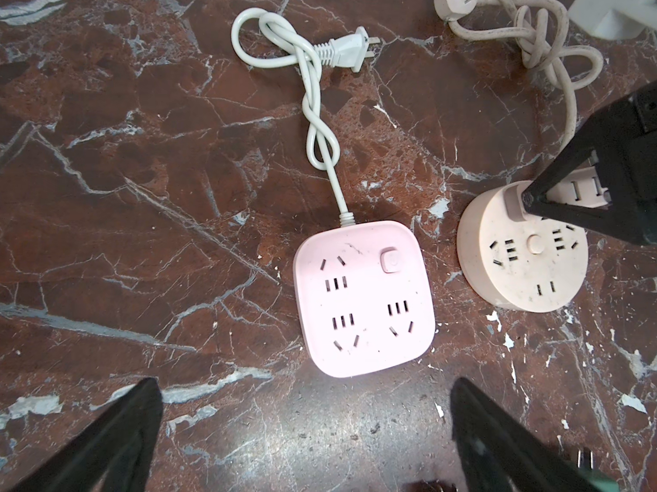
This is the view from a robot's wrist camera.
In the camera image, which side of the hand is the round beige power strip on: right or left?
right
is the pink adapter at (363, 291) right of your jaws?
yes
